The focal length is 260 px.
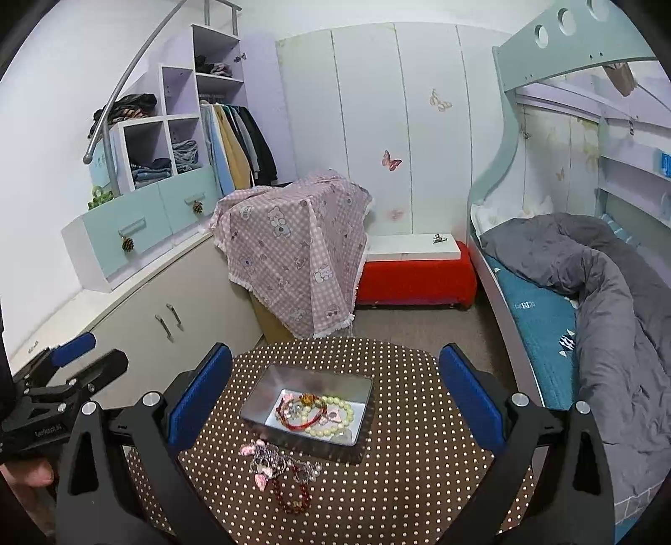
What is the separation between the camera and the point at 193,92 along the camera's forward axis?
91.5 centimetres

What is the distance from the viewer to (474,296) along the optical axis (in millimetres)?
1388

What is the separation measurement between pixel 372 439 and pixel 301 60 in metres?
1.834

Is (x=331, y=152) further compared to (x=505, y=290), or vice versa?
(x=331, y=152)

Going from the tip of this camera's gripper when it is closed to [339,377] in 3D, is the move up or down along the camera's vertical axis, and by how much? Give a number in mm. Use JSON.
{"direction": "down", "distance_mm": 90}

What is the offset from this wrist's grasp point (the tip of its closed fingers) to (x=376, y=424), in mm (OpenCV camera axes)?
(53, 158, 161)

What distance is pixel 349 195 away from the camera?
4.361 feet

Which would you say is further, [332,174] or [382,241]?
[382,241]

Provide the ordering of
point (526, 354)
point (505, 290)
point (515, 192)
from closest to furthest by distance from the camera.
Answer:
point (526, 354)
point (505, 290)
point (515, 192)

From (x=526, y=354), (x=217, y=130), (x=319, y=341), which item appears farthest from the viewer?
(x=217, y=130)

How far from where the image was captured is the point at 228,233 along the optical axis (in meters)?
1.076

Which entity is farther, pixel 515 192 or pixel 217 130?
pixel 515 192

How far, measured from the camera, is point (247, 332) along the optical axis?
1.292 meters

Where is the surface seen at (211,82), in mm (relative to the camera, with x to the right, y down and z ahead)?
(-707, -1095, 1057)

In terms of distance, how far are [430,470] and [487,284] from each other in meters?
1.149

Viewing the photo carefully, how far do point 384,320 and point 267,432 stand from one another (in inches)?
51.91

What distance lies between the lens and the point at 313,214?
96.8cm

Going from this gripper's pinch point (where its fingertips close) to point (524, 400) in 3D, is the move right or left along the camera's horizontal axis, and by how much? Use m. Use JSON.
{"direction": "right", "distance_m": 0.060}

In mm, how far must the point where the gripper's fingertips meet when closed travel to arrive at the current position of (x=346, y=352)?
302

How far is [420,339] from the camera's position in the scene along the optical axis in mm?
1330

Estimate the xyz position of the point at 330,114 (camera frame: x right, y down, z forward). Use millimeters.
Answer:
(-26, -982, 1380)

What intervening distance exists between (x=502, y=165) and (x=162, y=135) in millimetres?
1828

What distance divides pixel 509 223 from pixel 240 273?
4.766 ft

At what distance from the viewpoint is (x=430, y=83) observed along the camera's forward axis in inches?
45.07

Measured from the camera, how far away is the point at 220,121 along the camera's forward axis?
3.514 feet

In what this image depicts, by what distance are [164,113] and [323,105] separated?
95.1 cm

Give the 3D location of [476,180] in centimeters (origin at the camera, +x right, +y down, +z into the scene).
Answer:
(88.2, -57.8, 136.7)
